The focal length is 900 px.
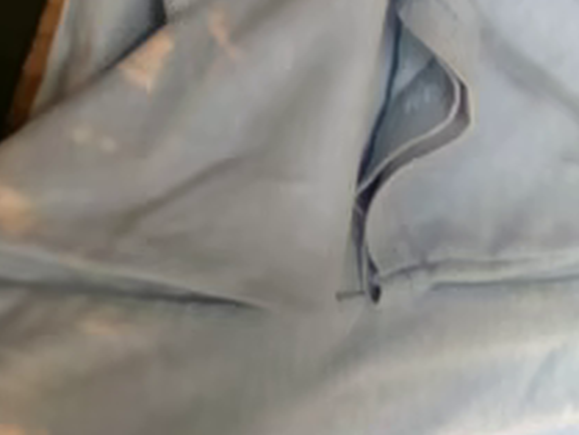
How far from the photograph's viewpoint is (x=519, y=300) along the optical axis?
0.239 metres

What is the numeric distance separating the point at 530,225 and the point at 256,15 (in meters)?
0.090

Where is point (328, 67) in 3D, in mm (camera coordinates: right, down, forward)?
(9, -36, 217)

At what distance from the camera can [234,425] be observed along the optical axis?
23.3cm

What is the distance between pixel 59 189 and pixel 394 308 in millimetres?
91

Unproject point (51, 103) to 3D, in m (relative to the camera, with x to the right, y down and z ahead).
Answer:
(-0.064, -0.031, 0.238)

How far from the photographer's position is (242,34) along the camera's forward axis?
0.219 meters

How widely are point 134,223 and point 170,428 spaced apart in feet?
0.173

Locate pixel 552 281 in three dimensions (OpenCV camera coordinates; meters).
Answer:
(0.068, 0.016, 0.240)

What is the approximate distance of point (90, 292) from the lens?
0.763 ft

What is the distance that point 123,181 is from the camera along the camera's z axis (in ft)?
0.735

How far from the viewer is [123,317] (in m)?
0.233

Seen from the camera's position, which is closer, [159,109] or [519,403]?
[159,109]

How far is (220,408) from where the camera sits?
233 mm

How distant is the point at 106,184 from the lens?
22.4 centimetres

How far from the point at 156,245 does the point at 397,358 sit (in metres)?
0.068

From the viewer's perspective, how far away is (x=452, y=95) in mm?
228

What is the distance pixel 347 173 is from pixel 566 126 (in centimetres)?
6.3

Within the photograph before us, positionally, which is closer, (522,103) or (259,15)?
(259,15)

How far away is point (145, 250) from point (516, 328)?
0.097m

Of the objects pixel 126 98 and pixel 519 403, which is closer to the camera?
pixel 126 98
